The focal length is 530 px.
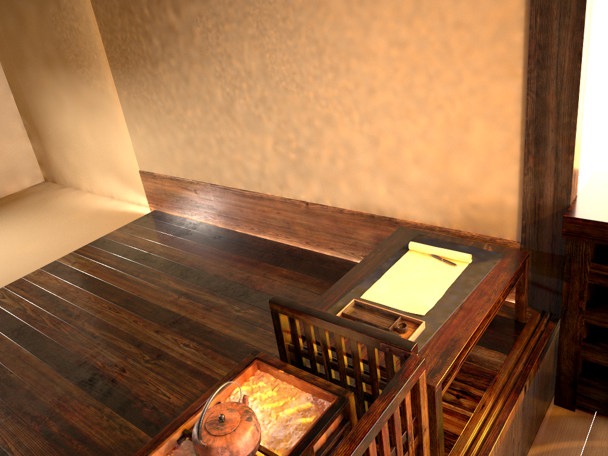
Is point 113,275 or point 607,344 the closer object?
point 607,344

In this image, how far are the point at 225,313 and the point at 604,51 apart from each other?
2.11 metres

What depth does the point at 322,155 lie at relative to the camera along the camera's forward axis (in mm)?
2787

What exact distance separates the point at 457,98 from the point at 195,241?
197 cm

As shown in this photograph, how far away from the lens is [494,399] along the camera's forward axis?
1.95 metres

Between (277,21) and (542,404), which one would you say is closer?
(542,404)

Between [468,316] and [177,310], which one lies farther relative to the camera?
[177,310]

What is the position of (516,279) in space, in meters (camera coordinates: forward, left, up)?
(2.14, -0.86, -0.27)

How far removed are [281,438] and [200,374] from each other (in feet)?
2.59

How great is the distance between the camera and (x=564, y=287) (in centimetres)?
214

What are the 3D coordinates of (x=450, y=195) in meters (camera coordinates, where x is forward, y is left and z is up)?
(2.41, -0.67, 0.08)

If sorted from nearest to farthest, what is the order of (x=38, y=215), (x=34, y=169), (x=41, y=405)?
1. (x=41, y=405)
2. (x=38, y=215)
3. (x=34, y=169)

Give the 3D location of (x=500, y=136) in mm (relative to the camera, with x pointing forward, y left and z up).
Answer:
(2146, -802, 312)

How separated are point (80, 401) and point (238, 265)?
114 centimetres

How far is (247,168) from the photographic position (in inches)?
126

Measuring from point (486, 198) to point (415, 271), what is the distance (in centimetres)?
49

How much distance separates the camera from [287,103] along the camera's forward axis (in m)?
2.79

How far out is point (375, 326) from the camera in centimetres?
184

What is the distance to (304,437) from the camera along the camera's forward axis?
1.52m

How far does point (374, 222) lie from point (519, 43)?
113 centimetres

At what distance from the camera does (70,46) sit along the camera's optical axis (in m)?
3.95

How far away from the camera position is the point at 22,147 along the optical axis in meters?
4.98

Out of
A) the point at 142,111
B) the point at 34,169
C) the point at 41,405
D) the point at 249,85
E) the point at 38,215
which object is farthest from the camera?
the point at 34,169
